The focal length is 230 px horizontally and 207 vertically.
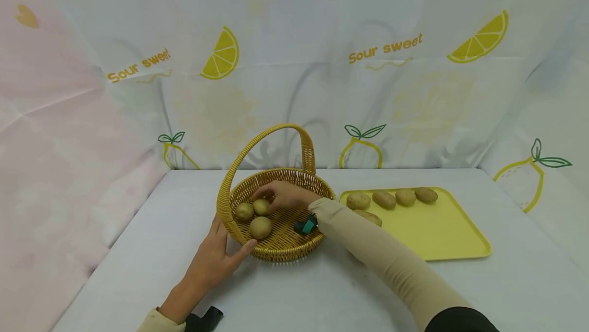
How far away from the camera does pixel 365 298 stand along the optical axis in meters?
0.410

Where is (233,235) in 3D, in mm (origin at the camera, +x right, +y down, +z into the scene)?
(-105, 133, 405)

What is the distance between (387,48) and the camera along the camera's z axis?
1.582ft

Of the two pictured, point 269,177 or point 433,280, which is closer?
point 433,280

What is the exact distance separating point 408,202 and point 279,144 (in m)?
0.382

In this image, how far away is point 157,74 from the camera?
576 mm

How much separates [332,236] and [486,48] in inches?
21.72

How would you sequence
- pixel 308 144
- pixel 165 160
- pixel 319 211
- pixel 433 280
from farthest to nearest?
pixel 165 160
pixel 308 144
pixel 319 211
pixel 433 280

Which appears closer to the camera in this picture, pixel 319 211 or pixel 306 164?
pixel 319 211

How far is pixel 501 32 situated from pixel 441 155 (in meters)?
0.342

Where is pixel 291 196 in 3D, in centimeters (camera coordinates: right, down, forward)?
(-0.6, 6.9, 46.9)

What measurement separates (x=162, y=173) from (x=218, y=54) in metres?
0.419

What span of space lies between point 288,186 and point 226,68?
1.071 feet

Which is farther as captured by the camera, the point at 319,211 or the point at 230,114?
the point at 230,114

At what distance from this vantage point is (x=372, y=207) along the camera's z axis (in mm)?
584

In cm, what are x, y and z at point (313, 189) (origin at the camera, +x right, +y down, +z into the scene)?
(5.0, 6.5, 58.6)

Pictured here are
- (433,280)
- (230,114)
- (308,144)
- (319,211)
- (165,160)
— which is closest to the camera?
(433,280)

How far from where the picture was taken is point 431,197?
1.826ft

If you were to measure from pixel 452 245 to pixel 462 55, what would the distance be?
0.463 meters

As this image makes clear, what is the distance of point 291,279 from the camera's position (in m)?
0.448

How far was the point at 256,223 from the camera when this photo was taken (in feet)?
1.647

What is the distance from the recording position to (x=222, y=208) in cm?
35.1

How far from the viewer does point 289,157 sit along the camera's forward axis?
695 mm
